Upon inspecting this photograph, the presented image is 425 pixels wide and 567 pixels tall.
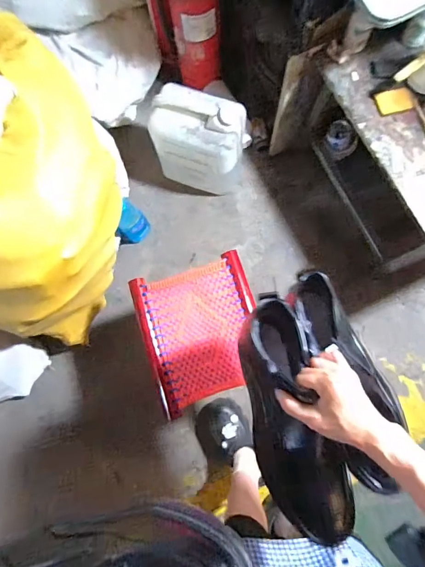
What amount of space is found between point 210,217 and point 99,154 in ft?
1.43

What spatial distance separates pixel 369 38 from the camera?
0.78m

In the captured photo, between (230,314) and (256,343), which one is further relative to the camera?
(230,314)

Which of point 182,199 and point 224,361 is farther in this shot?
point 182,199

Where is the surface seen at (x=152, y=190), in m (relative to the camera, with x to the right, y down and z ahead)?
(-0.204, -0.318, 1.239)

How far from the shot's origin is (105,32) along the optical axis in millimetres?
1057

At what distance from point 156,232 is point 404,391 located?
0.91 metres

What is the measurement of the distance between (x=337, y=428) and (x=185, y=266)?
79.8 cm

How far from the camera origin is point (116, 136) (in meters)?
1.18

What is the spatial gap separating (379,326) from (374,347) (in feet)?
0.22

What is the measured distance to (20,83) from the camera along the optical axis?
645mm

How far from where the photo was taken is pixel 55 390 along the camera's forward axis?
1.11m

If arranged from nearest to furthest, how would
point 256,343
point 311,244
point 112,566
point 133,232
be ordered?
point 112,566 → point 256,343 → point 133,232 → point 311,244

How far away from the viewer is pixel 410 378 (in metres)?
1.09

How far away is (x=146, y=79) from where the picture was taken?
113.4 cm

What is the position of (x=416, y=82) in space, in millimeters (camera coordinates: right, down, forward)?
(433, -427, 765)

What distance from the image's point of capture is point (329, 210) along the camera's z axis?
1.11m

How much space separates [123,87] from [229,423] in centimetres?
104.5

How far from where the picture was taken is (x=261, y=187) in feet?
3.86

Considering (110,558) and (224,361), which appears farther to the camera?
(224,361)

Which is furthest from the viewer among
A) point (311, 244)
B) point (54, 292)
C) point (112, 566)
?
point (311, 244)

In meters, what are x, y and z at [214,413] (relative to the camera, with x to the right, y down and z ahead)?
(0.006, 0.356, 0.991)

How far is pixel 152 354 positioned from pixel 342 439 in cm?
50.5
